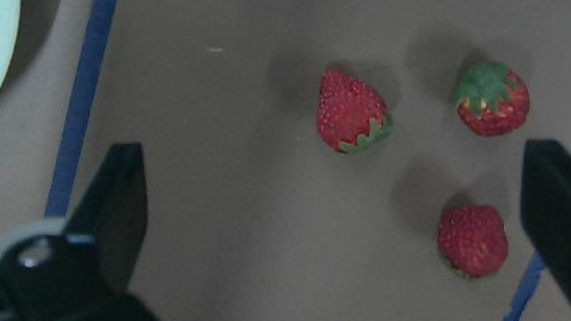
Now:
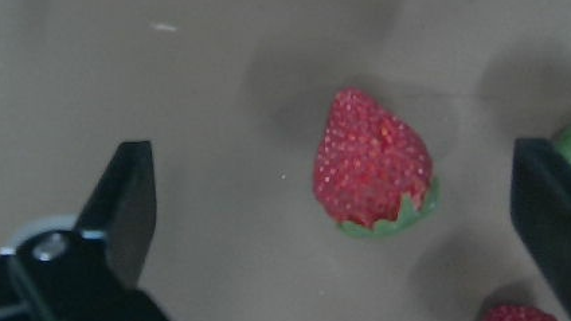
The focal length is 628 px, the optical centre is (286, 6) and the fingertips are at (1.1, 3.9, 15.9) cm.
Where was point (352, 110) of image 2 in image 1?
[334, 80]
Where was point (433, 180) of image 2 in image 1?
[387, 114]
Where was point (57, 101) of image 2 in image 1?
[149, 107]
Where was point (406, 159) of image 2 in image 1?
[369, 99]
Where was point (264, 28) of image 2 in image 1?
[274, 41]
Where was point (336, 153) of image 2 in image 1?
[328, 105]
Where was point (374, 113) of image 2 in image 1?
[347, 79]
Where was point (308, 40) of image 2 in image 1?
[301, 44]
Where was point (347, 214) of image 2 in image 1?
[339, 138]
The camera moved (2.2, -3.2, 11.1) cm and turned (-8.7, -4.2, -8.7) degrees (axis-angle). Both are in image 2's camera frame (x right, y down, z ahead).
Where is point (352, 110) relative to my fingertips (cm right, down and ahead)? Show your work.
Same point in image 1: (334, 80)
Lens distortion: small
With the camera's turn undone = (334, 80) rotated by (8.7, 4.2, 8.7) degrees = (375, -5)
Disparity in y = -5 − 110 = -115 px
Pixels from centre = -5 − 6 = -11 px
Depth = (focal length × move down − pixels from centre × move ahead) / disparity = (628 × (-3.2) − (-11) × 11.1) / (-115) = (-2009.6 − (-122.1)) / (-115) = -1887.5 / (-115) = 16.4 cm
Right of the camera = (x − centre x) × depth / focal length = (352 − 286) × 16.4 / 628 = 1.7 cm
Down from the camera = (y − centre y) × depth / focal length = (110 − 6) × 16.4 / 628 = 2.7 cm
From the fingertips = (right, down, depth) − fingertips = (1.7, 2.7, 16.4) − (1.1, 3.9, 15.9) = (0.6, -1.2, 0.5) cm
Between the fingers? maybe
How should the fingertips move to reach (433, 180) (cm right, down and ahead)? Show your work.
Same point in image 1: (387, 114)
Lens distortion: small
With the camera's turn undone = (387, 114) rotated by (8.7, 4.2, 8.7) degrees = (422, 36)
Disparity in y = 36 − 180 = -144 px
Pixels from centre = 36 − 6 = 30 px
Depth = (focal length × move down − pixels from centre × move ahead) / disparity = (628 × (-3.2) − 30 × 11.1) / (-144) = (-2009.6 − 333) / (-144) = -2342.6 / (-144) = 16.3 cm
Right of the camera = (x − centre x) × depth / focal length = (433 − 286) × 16.3 / 628 = 3.8 cm
Down from the camera = (y − centre y) × depth / focal length = (180 − 6) × 16.3 / 628 = 4.5 cm
From the fingertips = (right, down, depth) − fingertips = (3.8, 4.5, 16.3) − (1.1, 3.9, 15.9) = (2.7, 0.6, 0.4) cm
Between the fingers? maybe
